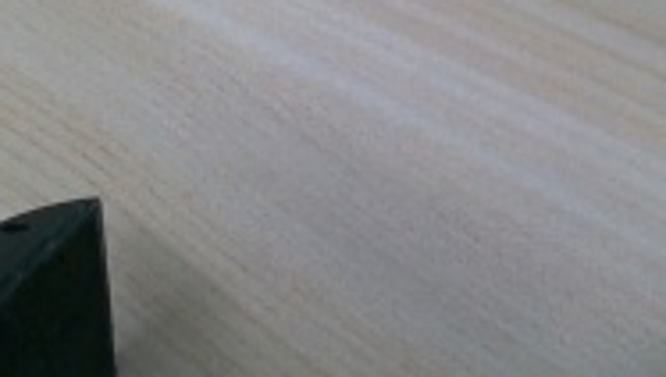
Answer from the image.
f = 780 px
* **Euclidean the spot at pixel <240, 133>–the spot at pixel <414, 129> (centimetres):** 2.6
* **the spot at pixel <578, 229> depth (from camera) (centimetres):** 10.9
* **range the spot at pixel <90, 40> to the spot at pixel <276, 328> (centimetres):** 5.8
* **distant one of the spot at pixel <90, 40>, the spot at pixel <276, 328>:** spot at pixel <90, 40>
